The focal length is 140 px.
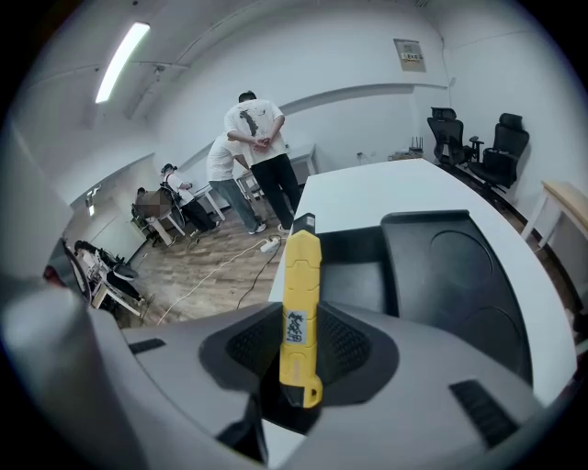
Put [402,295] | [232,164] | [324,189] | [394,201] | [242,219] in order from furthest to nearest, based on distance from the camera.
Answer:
[242,219]
[232,164]
[324,189]
[394,201]
[402,295]

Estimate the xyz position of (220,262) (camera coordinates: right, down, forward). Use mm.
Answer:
(-1007, 388, 1622)

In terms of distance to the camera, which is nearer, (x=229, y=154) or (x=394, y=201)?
(x=394, y=201)

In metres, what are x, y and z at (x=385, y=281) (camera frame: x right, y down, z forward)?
(0.129, 0.074, 0.179)

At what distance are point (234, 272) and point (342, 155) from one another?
240.3 centimetres

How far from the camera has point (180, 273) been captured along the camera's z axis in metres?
1.704

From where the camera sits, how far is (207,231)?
8.164 ft

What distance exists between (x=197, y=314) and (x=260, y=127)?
185.3 centimetres

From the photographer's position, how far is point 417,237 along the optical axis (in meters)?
0.135

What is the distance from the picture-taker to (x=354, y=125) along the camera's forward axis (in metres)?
1.764

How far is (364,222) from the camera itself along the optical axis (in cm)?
31.0

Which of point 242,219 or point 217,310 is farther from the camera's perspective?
point 242,219

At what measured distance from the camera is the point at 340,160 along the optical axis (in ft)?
7.192

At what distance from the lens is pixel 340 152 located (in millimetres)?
2106

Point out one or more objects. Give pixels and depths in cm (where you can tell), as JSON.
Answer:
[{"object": "yellow utility knife", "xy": [300, 313]}, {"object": "open black box", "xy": [354, 267], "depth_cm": 21.5}]

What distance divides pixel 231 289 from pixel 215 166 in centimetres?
130.5

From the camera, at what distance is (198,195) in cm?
218.9

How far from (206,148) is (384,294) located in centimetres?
321.2
